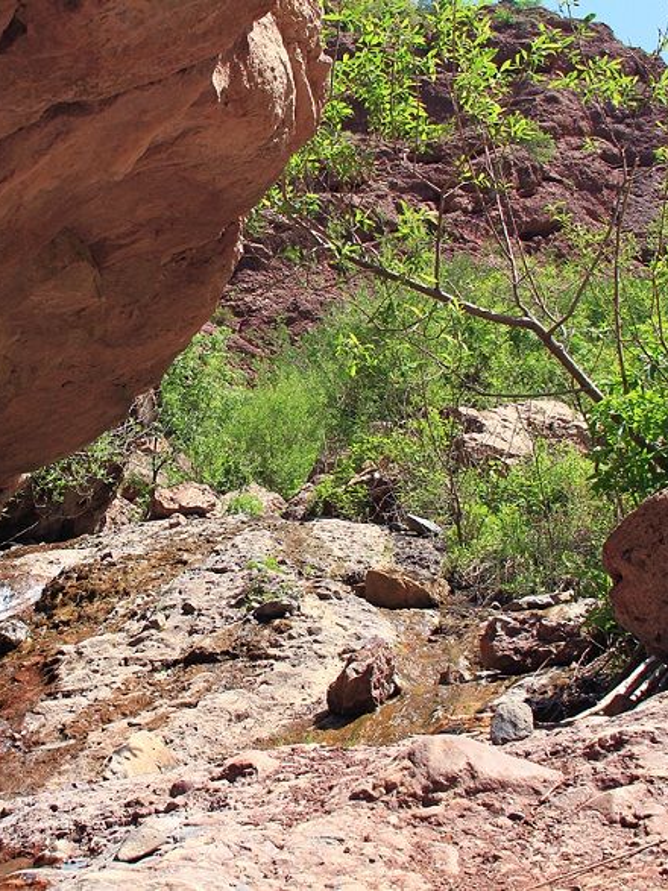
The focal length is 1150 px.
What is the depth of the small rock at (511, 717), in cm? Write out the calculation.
Edges: (509, 696), (509, 742)
Actual span ≈ 21.8 cm
Apparent span = 742 - 696 = 46 px
Depth = focal length × actual span / apparent span = 1150 × 21.8 / 46 = 545.0 cm
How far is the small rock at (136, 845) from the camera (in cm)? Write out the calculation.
Edges: (114, 860), (163, 833)
Actual span ≈ 19.2 cm
Apparent span = √((163 - 114)² + (860 - 833)²) = 56 px
Depth = focal length × actual span / apparent span = 1150 × 19.2 / 56 = 394.3 cm
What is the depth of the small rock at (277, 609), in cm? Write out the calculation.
Edges: (252, 616), (296, 604)
Actual span ≈ 34.1 cm
Apparent span = √((296 - 252)² + (616 - 604)²) = 46 px
Depth = focal length × actual span / apparent span = 1150 × 34.1 / 46 = 852.5 cm
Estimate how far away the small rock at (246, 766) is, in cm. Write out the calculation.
Edges: (214, 775), (278, 763)
Actual span ≈ 26.7 cm
Apparent span = √((278 - 214)² + (775 - 763)²) = 65 px
Depth = focal length × actual span / apparent span = 1150 × 26.7 / 65 = 472.4 cm
